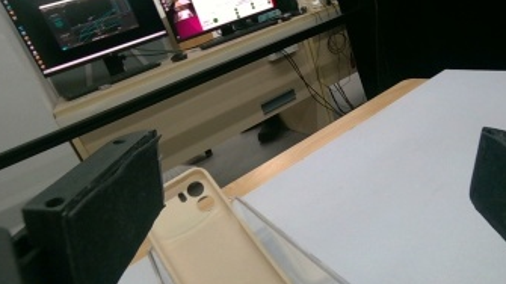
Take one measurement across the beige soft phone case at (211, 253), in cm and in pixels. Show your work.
Physical size ~ 7.6 cm
Edge pixels: (175, 281), (246, 228)
Size in pixels = sqrt((246 - 175)**2 + (281 - 228)**2) = 89 px
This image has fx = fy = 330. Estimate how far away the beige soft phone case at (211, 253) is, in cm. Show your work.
Distance from the camera = focal length * physical size / size in pixels = 330 * 7.6 / 89 = 28.2 cm
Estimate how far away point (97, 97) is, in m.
1.28
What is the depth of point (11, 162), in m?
0.90
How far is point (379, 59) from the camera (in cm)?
159.3
